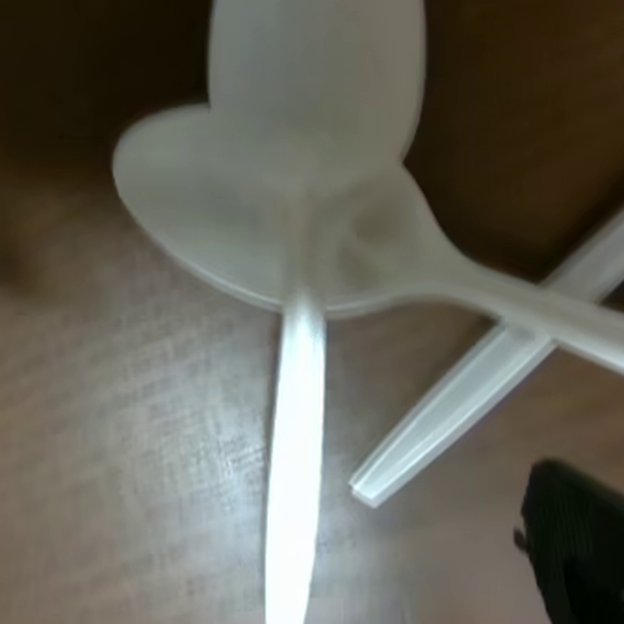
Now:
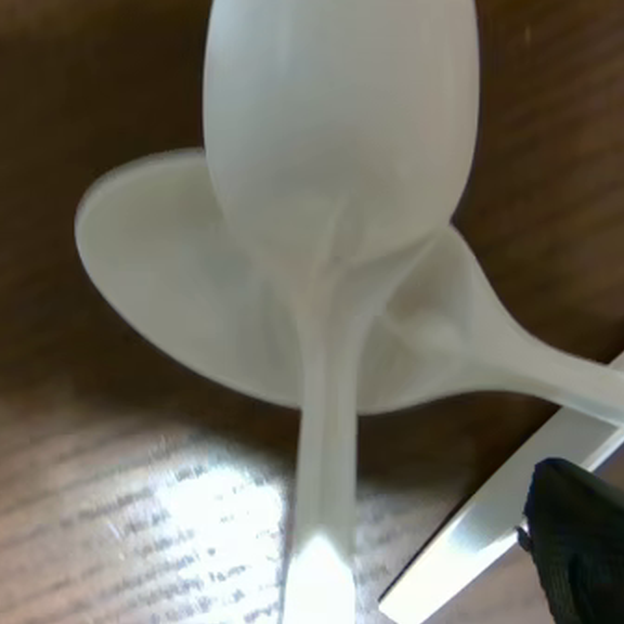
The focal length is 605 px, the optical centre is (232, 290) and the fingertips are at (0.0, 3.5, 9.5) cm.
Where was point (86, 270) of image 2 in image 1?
[120, 196]
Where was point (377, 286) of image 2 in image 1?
[342, 215]
